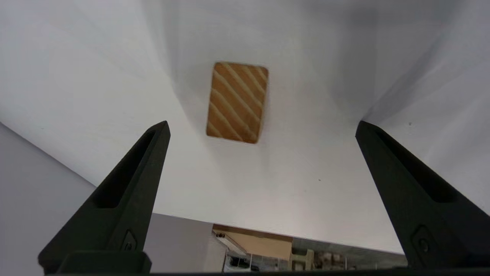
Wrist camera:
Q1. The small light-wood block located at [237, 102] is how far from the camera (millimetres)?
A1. Approx. 115 millimetres

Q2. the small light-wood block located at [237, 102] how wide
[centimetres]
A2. Approx. 2.6 centimetres

